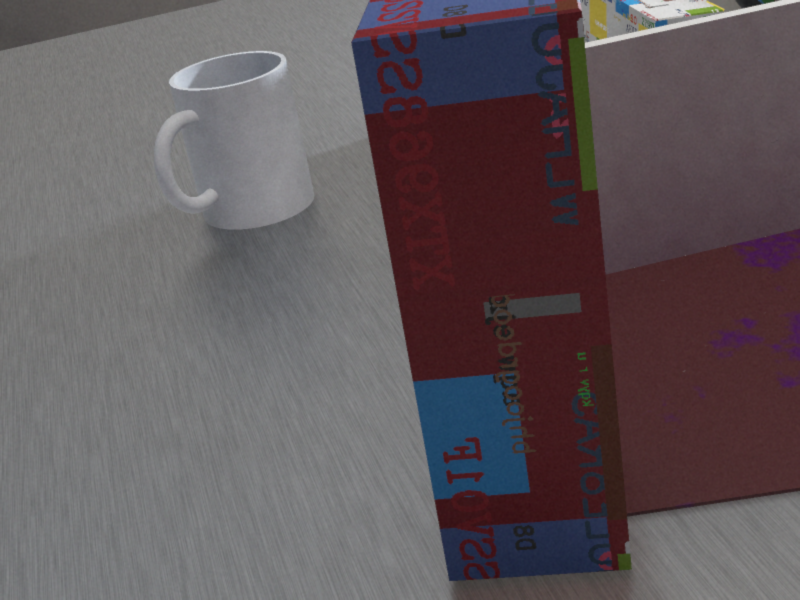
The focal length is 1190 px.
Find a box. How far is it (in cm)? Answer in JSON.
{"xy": [499, 276], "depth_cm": 36.4}
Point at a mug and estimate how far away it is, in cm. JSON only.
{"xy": [237, 141], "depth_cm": 71.7}
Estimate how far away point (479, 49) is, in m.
0.331
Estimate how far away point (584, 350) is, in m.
0.374
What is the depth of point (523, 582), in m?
0.420
